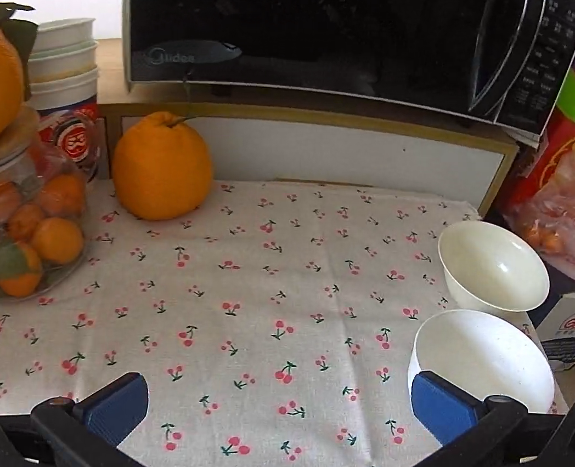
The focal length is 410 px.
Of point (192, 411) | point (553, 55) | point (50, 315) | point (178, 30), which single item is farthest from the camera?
point (553, 55)

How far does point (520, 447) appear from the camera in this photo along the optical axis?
75mm

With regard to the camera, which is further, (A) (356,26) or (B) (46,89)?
(A) (356,26)

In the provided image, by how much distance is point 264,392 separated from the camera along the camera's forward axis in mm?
262

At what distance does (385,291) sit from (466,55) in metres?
0.25

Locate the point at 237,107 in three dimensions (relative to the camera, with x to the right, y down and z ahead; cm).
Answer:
(-5.1, -13.4, 41.6)

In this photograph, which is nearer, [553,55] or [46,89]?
[46,89]

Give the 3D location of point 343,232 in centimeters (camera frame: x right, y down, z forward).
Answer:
(5.6, -0.1, 40.4)

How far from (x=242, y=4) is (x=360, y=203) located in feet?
0.80

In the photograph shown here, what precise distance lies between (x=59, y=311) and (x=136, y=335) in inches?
2.69

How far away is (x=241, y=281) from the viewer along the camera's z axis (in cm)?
33.4

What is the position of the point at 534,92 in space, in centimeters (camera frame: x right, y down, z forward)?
(26.9, -16.2, 37.1)

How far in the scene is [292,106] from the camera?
42.8 cm

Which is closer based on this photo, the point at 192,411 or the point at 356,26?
the point at 192,411

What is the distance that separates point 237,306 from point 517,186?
0.56 metres

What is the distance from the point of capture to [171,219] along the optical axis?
37.9cm

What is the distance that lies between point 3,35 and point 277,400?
0.32 meters

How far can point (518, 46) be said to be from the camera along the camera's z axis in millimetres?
336

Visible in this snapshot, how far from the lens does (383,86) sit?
1.208 feet

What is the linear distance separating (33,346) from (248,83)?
0.28 m

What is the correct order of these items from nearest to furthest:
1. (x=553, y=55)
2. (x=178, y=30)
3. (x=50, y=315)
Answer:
(x=50, y=315) < (x=178, y=30) < (x=553, y=55)

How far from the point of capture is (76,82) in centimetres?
31.2

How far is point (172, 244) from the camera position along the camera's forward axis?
346mm
